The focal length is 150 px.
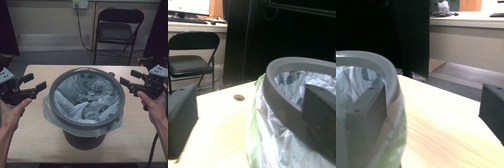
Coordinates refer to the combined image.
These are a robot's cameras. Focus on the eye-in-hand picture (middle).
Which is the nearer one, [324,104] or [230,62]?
[324,104]

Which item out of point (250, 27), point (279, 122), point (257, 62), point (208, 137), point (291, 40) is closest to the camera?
point (279, 122)

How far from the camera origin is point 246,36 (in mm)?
1650

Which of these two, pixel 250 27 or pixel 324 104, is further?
pixel 250 27

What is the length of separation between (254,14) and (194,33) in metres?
0.721

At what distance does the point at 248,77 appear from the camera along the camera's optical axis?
1922 millimetres

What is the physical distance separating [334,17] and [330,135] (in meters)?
1.307

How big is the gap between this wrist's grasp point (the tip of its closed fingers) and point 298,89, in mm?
182

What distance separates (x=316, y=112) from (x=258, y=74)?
174.4 cm

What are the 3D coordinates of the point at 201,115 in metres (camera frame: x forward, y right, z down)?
(0.504, -0.172, 0.107)

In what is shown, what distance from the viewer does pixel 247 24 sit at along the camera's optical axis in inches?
62.38

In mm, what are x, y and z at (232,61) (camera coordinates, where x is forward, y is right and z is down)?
(1708, -221, -258)

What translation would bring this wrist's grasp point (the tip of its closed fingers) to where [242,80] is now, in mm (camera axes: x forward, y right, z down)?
(1806, -121, -56)

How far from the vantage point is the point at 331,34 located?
120.4 centimetres

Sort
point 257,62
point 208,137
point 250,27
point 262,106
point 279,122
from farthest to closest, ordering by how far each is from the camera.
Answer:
point 257,62 > point 250,27 > point 208,137 > point 262,106 > point 279,122

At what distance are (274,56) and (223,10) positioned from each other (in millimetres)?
1273

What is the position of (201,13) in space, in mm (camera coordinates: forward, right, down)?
(1799, -623, -864)

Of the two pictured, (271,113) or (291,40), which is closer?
(271,113)

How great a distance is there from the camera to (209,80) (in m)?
2.015

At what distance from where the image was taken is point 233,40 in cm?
158.9

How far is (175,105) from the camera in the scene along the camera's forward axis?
0.069 m

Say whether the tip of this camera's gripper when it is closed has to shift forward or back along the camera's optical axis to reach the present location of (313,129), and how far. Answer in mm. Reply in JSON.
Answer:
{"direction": "back", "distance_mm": 21}

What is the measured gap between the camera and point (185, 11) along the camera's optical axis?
1.654 metres

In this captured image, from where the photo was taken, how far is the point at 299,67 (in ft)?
0.919

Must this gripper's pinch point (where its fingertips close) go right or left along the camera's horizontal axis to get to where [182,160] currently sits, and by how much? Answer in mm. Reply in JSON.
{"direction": "left", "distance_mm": 166}

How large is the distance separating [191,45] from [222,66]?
0.831m

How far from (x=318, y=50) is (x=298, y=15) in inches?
14.10
